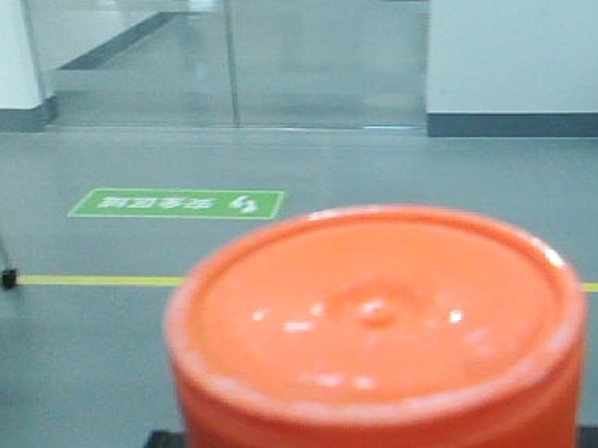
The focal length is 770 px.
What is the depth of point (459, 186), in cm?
305.7
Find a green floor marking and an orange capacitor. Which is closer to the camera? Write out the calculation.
Green floor marking: pixel (105, 202), depth ~ 294.1 cm
Orange capacitor: pixel (375, 358), depth ~ 7.8 cm
Compare the depths: 7.8 < 294.1
Closer to the camera: orange capacitor
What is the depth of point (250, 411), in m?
0.071
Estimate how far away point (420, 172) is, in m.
3.201
